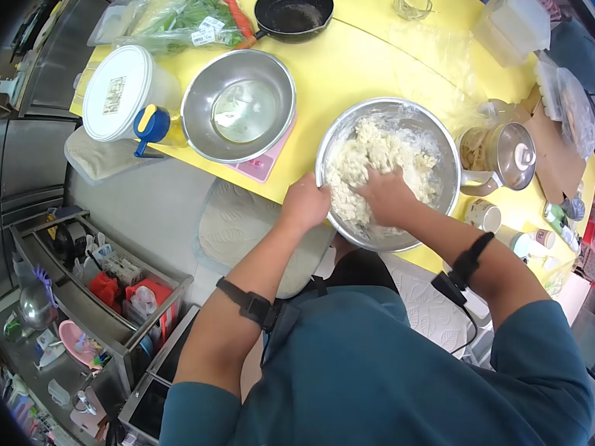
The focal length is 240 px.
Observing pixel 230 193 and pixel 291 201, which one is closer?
pixel 291 201

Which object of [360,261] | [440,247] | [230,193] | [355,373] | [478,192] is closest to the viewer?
[355,373]

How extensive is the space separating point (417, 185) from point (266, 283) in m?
0.426

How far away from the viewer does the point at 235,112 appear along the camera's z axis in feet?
1.553

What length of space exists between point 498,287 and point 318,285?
38.6 cm

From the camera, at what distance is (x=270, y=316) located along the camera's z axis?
31.0 centimetres

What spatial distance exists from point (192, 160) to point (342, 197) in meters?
0.376

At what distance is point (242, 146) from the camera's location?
0.470 meters

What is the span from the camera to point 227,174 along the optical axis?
536mm

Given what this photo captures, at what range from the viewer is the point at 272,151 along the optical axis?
0.500 meters

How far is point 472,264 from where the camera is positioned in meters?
0.270

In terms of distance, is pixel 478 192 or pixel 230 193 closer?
pixel 478 192

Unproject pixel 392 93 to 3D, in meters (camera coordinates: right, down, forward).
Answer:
(0.231, -0.326, 0.491)

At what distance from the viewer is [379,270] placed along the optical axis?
0.700m

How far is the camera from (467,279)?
283 millimetres

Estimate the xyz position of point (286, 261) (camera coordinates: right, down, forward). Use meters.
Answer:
(-0.017, 0.057, 0.350)

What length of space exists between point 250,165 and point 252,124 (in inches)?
3.66

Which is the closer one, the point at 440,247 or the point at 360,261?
the point at 440,247

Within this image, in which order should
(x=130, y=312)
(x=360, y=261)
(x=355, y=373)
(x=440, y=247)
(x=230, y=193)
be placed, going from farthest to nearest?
(x=130, y=312), (x=360, y=261), (x=230, y=193), (x=440, y=247), (x=355, y=373)

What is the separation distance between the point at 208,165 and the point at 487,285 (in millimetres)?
608

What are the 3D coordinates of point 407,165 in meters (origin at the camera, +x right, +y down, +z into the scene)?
(0.263, -0.139, 0.511)

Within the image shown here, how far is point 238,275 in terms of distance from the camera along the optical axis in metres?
0.321

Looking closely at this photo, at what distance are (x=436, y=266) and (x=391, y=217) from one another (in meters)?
0.282
